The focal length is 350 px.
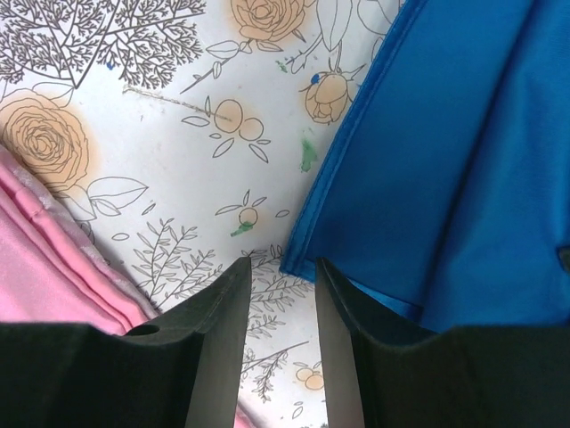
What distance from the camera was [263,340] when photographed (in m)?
0.170

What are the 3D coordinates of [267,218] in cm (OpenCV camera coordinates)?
(-0.8, 0.0, 15.1)

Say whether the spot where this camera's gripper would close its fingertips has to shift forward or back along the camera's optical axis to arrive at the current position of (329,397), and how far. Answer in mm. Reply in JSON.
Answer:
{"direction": "back", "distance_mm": 49}

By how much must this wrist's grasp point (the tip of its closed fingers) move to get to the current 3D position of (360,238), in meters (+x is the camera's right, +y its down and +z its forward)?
(0.034, -0.010, 0.003)

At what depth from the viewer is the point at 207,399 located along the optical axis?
0.070 meters

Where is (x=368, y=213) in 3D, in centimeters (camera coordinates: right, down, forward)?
(3.5, -0.2, 14.9)

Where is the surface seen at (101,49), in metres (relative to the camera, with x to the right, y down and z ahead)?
(-0.069, -0.063, 0.130)

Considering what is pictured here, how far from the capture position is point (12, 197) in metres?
0.137

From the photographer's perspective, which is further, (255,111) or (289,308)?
(289,308)

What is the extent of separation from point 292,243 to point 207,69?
78mm

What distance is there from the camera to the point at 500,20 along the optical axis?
0.413 ft

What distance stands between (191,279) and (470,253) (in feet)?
0.393

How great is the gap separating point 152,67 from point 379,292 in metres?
0.133

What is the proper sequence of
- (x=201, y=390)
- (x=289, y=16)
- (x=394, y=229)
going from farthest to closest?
(x=394, y=229) > (x=289, y=16) > (x=201, y=390)

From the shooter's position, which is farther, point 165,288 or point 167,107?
point 165,288

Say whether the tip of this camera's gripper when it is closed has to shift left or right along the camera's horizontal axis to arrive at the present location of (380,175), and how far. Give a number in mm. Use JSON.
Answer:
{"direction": "right", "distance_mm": 41}

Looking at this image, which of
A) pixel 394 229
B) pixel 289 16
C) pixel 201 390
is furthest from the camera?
pixel 394 229

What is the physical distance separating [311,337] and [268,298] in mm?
30

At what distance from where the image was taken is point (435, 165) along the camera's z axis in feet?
0.467

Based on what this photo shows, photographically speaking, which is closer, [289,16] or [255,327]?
[289,16]

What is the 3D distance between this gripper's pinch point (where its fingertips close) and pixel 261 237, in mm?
15

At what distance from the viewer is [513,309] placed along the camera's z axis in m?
0.144

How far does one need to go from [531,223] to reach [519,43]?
6.8 centimetres

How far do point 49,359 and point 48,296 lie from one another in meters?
0.141

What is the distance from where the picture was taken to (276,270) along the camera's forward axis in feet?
0.519

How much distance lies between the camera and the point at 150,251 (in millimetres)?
155

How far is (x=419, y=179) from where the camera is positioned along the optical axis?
14.4cm
